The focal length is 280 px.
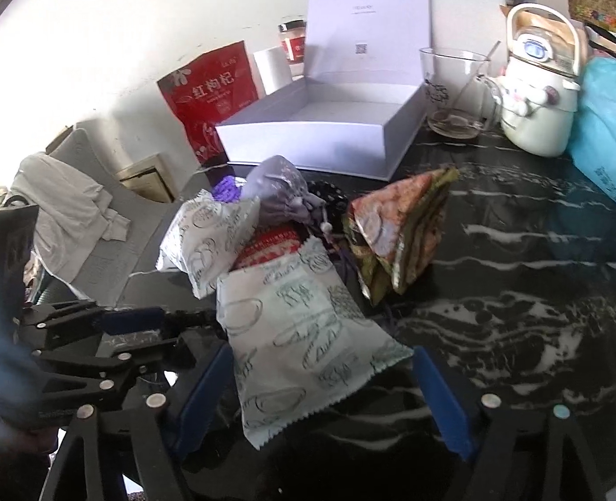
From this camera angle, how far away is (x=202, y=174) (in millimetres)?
369

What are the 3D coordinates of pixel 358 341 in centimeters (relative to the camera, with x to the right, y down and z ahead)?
(2.2, 4.0, 11.5)

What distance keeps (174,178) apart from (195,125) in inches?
25.40

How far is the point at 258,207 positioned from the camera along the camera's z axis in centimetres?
20.8

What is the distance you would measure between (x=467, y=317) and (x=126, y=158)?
3.748 feet

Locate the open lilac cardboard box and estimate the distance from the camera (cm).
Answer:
(324, 139), 25.6 cm

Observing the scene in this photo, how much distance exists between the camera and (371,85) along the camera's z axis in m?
0.383

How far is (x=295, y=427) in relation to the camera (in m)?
0.131

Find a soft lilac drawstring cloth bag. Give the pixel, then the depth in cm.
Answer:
(275, 188), 20.8 cm

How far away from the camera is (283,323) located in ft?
0.396

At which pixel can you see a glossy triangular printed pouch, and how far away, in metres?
(396, 237), 0.147 metres

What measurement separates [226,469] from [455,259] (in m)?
0.207

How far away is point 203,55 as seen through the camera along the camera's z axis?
1.003 feet

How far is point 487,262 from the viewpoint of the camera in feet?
0.555

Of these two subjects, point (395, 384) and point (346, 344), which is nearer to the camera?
point (346, 344)

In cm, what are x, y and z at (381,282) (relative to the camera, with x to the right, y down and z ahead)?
(4.5, 1.9, 16.1)

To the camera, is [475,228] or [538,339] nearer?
[538,339]

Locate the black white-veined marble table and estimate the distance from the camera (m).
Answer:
(525, 317), 0.134 m

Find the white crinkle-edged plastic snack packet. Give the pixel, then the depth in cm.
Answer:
[306,340], 11.5 cm

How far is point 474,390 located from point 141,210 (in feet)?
3.328

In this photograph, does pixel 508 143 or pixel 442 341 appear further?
pixel 508 143

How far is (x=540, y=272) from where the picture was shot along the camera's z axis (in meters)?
0.150
